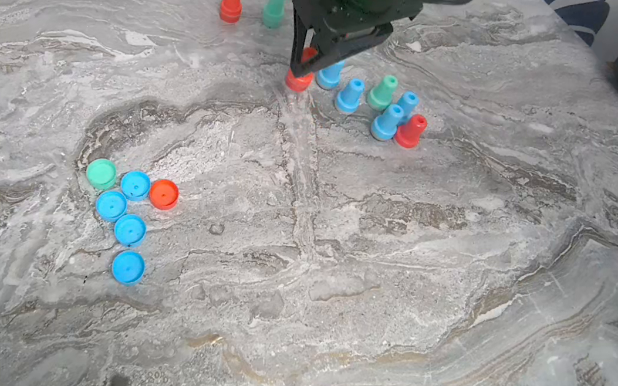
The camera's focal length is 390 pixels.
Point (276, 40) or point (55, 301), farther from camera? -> Point (276, 40) is the farther one.
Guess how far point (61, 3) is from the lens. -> 16.1 in, roughly.
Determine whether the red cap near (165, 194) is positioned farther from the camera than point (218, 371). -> yes
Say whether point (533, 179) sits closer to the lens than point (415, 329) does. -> no
